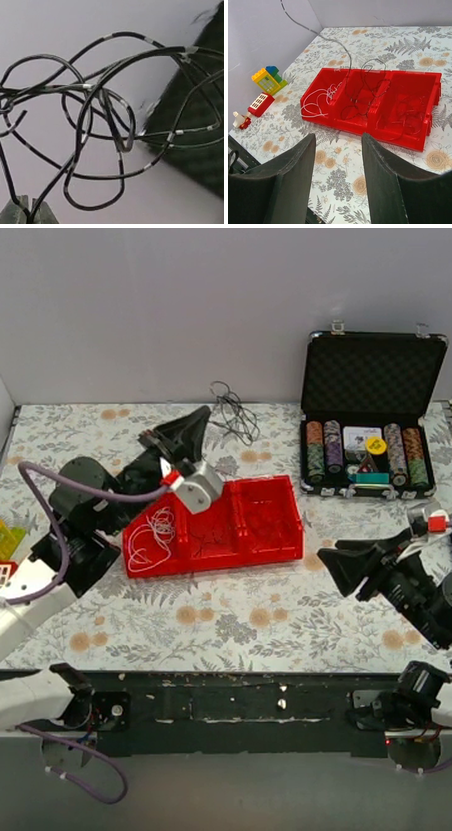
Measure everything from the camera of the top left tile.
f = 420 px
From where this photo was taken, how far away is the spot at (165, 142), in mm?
Roughly 669 millimetres.
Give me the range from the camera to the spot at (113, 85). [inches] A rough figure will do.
Around 28 inches.
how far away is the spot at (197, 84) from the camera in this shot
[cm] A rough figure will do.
Approximately 70 centimetres.
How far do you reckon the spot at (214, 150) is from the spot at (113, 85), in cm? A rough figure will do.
~19 centimetres
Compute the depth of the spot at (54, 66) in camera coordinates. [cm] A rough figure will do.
It's about 66 centimetres away.
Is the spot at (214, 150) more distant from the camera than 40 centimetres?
yes
